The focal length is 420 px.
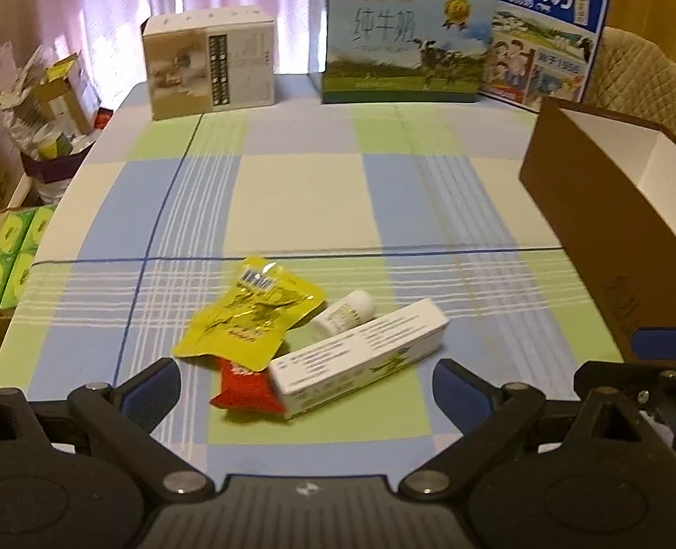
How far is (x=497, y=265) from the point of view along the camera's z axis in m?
0.373

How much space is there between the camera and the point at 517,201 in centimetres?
44.8

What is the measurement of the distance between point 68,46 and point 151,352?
4.955 feet

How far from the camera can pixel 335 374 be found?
0.796ft

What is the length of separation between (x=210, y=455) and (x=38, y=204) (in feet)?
3.485

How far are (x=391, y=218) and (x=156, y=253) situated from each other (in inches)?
8.94

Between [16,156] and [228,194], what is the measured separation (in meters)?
0.955

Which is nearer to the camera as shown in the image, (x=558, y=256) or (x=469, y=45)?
(x=558, y=256)

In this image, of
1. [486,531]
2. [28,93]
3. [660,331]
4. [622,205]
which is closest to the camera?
[486,531]

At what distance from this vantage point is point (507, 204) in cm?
44.4

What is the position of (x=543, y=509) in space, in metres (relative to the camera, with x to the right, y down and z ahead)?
(0.032, 0.036, 0.051)

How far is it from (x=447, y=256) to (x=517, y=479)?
32.9 centimetres

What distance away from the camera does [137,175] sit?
0.424m

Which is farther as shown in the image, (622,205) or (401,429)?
(622,205)

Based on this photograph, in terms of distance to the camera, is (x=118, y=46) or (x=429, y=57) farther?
(x=118, y=46)

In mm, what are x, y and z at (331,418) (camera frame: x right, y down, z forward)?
(-4, 94, 260)

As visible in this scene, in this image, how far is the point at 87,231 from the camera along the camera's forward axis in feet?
1.175

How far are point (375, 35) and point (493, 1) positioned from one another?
0.667ft

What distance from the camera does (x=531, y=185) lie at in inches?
17.91

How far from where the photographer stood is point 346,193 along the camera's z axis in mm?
429

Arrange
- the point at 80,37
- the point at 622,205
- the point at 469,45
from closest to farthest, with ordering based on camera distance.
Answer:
the point at 622,205 → the point at 469,45 → the point at 80,37

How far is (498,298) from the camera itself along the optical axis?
34.6cm

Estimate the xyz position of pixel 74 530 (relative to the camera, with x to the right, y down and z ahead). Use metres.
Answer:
(-0.036, 0.037, 0.042)
